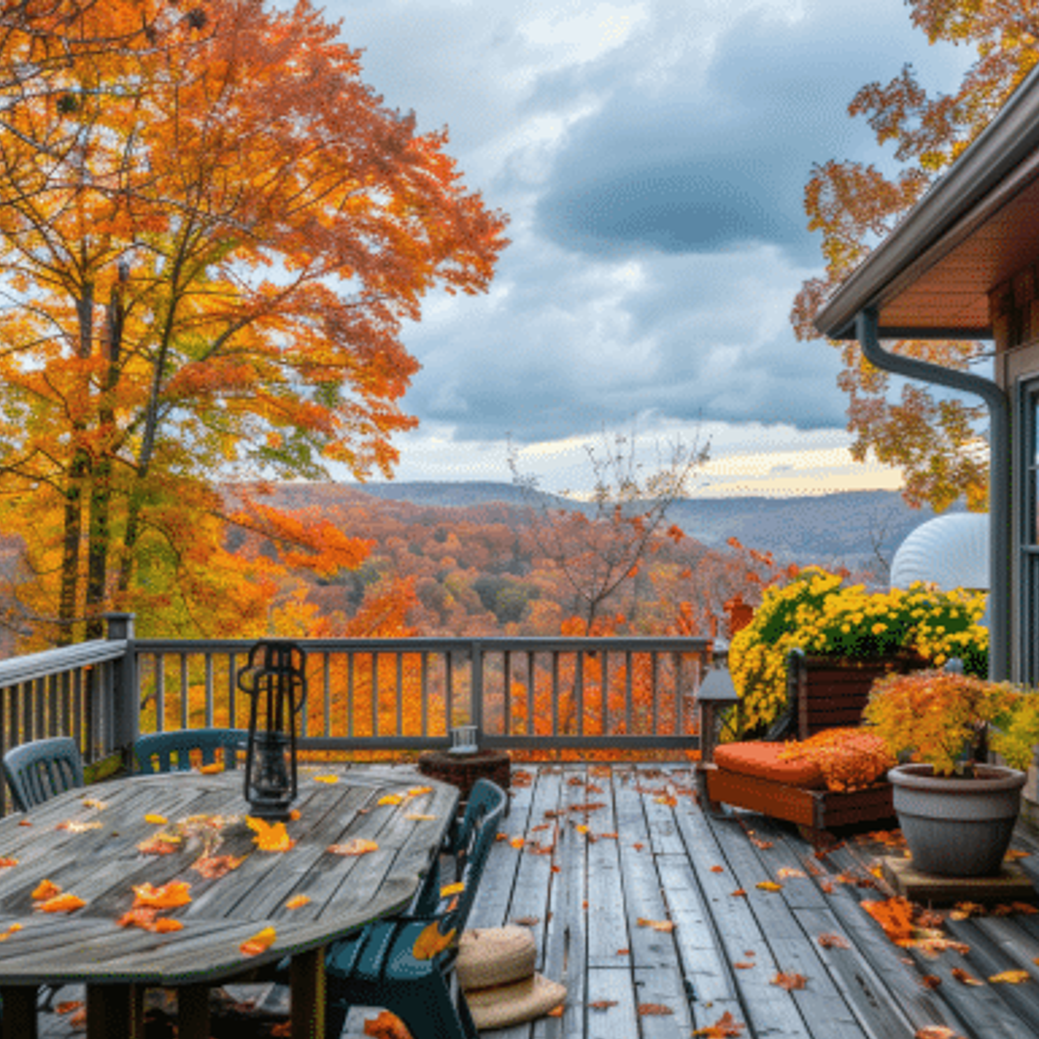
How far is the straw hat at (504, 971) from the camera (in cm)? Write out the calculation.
Endpoints: (459, 987), (565, 987)
Real size ≈ 29.2 cm
Apparent size = 565 − 459 = 106 px
Focal length ≈ 1070 px
Depth = focal length × real size / apparent size = 1070 × 29.2 / 106 = 294.8 cm
